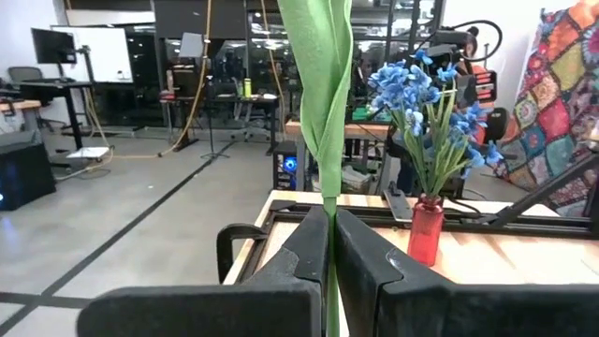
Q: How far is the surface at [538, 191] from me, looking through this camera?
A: around 0.64 m
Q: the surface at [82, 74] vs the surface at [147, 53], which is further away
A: the surface at [147, 53]
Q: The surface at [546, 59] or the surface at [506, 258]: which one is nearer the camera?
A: the surface at [506, 258]
